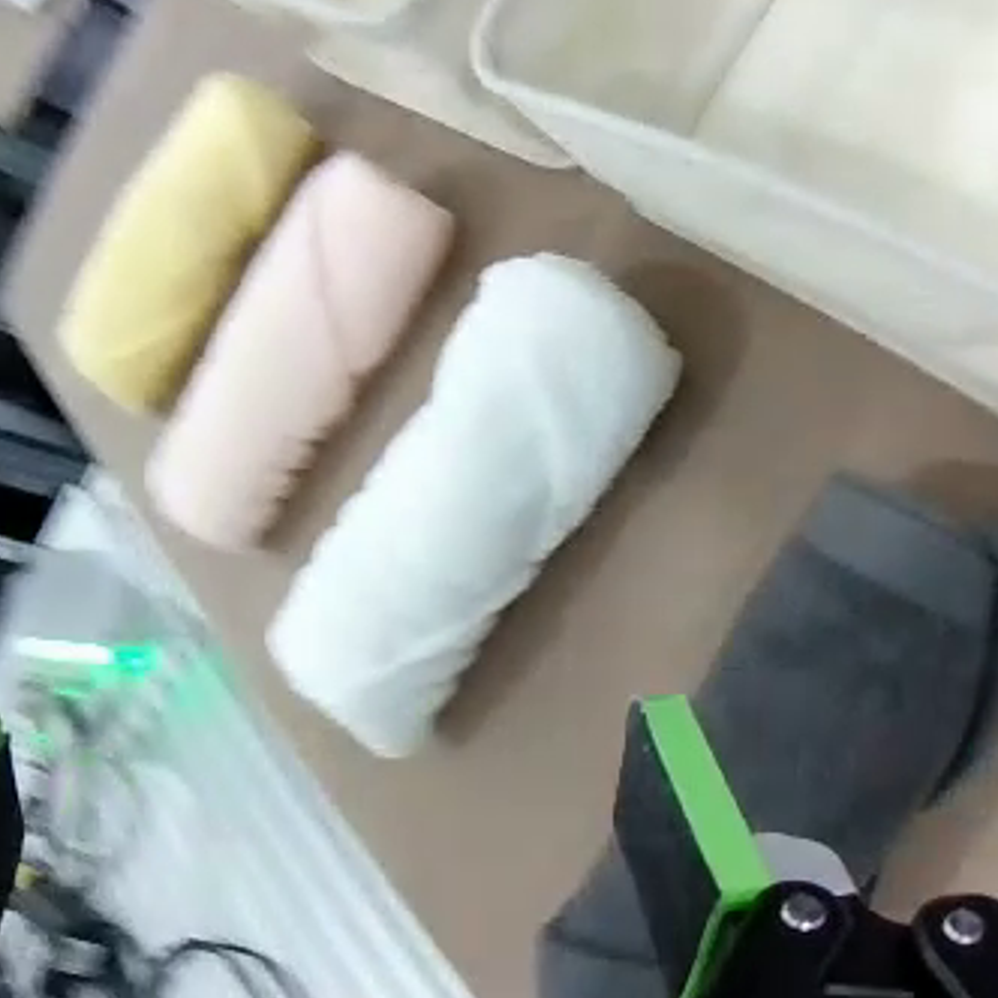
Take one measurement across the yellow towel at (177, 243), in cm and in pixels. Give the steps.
Real span ≈ 21.5 cm
Endpoints: (97, 385), (266, 90)
Span in the image = √((266 − 97)² + (385 − 90)²) = 340 px
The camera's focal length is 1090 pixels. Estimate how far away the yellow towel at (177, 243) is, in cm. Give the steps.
Depth = focal length × real span ÷ span in the image = 1090 × 21.5 ÷ 340 = 68.9 cm
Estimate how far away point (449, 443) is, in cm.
42.4
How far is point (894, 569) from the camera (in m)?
0.282
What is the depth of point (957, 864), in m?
0.302
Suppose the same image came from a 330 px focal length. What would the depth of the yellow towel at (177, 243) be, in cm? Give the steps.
Depth = focal length × real span ÷ span in the image = 330 × 21.5 ÷ 340 = 20.9 cm
